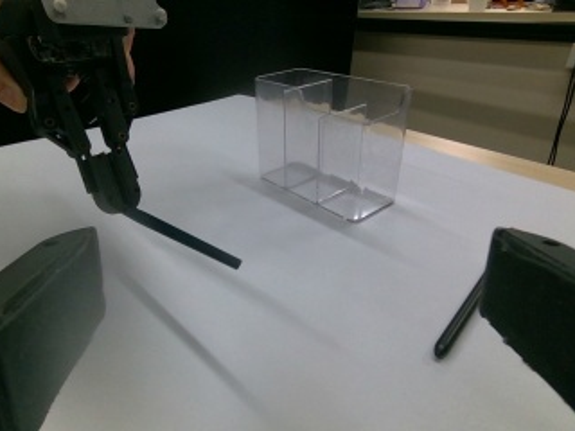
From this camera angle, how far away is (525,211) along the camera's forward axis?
340 millimetres

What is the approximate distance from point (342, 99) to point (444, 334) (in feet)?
0.72

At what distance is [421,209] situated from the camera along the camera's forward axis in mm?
345

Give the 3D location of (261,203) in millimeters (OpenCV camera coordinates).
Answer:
(-24, -11, 353)

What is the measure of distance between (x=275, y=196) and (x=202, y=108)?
1.100 ft

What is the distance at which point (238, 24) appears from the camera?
1045 mm

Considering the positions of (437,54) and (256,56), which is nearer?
(256,56)

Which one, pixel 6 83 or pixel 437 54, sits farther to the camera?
pixel 437 54

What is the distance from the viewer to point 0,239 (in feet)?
0.99

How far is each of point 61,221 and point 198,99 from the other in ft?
2.60

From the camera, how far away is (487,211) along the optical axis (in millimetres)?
340

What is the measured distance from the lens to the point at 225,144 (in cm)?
48.8

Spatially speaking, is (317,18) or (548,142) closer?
(317,18)

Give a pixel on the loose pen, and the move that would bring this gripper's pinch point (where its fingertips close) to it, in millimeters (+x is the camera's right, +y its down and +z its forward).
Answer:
(457, 318), offset (95, 52, 114)

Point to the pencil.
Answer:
[184,237]

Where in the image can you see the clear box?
[333, 142]

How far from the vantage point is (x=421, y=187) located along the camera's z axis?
0.38 meters

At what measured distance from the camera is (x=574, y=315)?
2.74 inches

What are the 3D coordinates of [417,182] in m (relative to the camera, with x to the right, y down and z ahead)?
(0.124, -0.032, 0.388)

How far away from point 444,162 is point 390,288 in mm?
225
